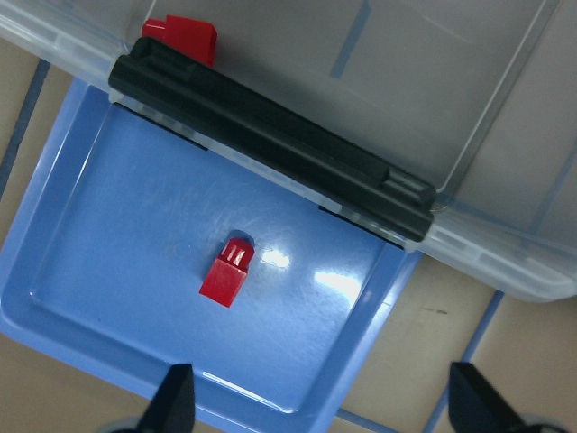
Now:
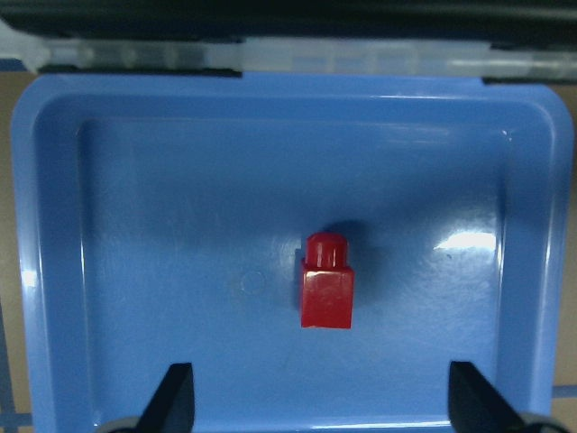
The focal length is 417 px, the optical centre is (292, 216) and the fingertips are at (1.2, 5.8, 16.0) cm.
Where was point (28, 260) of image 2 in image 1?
[44, 162]
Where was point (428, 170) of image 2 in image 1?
[329, 232]
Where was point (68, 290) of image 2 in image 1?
[59, 196]
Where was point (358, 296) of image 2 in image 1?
[245, 290]
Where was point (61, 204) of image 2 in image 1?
[82, 137]
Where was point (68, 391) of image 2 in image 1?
[26, 261]
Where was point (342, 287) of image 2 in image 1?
[236, 280]
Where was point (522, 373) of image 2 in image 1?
[326, 390]
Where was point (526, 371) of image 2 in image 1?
[328, 390]
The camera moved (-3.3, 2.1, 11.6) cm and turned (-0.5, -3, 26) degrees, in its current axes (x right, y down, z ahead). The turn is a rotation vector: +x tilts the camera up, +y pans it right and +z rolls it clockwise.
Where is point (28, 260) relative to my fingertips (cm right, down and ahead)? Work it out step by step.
Same point in image 1: (44, 162)
Lens distortion: small
With the camera's turn undone = (44, 162) rotated by (0.5, 3, -26) degrees = (73, 266)
Shift in x = 73 − 28 = 45 px
Pixels from centre = 73 − 292 = -219 px
Depth = (focal length × move right − pixels from centre × move ahead) / shift = (417 × (-3.3) − (-219) × 11.6) / 45 = (-1376.1 − (-2540.4)) / 45 = 1164.3 / 45 = 25.9 cm
Right of the camera = (x − centre x) × depth / focal length = (28 − 292) × 25.9 / 417 = -16.4 cm
Down from the camera = (y − centre y) × depth / focal length = (260 − 216) × 25.9 / 417 = 2.7 cm
From the fingertips = (right, down, depth) − fingertips = (-16.4, 2.7, 25.9) − (1.2, 5.8, 16.0) = (-17.6, -3.1, 9.9) cm
Is that point where the fingertips would close? no
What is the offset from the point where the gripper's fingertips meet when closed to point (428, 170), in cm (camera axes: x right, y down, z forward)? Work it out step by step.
Same point in image 1: (329, 232)
Lens distortion: small
With the camera's turn undone = (329, 232) rotated by (0.5, 3, -26) degrees = (353, 206)
Shift in x = 353 − 428 = -75 px
Pixels from centre = 353 − 292 = 61 px
Depth = (focal length × move right − pixels from centre × move ahead) / shift = (417 × (-3.3) − 61 × 11.6) / (-75) = (-1376.1 − 707.6) / (-75) = -2083.7 / (-75) = 27.8 cm
Right of the camera = (x − centre x) × depth / focal length = (428 − 292) × 27.8 / 417 = 9.1 cm
Down from the camera = (y − centre y) × depth / focal length = (170 − 216) × 27.8 / 417 = -3.1 cm
From the fingertips = (right, down, depth) − fingertips = (9.1, -3.1, 27.8) − (1.2, 5.8, 16.0) = (7.9, -8.9, 11.8) cm
Is that point where the fingertips would close? no
